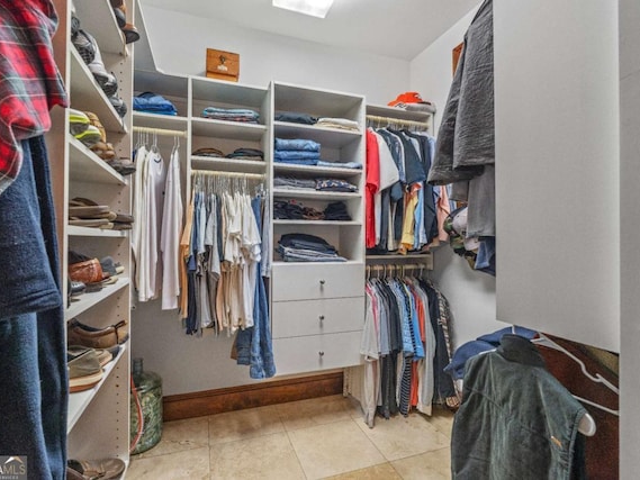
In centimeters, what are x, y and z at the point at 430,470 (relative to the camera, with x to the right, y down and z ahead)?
(58, 121, 160)

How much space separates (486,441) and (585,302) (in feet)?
1.50

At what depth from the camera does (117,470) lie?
1172 millimetres

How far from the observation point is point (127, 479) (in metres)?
1.51

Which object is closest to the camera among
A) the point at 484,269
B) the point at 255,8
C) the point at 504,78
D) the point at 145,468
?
the point at 504,78

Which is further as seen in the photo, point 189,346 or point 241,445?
point 189,346

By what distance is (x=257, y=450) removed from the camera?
1.72 m

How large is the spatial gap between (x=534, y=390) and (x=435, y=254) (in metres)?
1.77

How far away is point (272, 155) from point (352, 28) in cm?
117

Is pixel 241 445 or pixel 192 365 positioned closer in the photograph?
pixel 241 445

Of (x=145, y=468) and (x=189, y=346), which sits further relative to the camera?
(x=189, y=346)

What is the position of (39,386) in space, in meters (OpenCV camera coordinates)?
(-0.48, 0.25, 0.52)

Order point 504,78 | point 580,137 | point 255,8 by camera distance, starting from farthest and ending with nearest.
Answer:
point 255,8 → point 504,78 → point 580,137

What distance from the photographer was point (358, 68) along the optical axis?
2.49m

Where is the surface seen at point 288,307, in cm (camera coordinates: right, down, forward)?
(-20, 42, 190)

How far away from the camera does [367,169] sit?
82.7 inches

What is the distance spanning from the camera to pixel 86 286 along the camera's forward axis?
3.10 ft

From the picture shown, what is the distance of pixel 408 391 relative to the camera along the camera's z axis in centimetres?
210

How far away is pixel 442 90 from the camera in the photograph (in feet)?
7.57

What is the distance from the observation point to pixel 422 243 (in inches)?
81.1

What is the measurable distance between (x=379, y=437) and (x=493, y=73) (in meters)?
1.95

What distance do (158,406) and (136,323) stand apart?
0.53 m

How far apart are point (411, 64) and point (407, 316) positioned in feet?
6.92
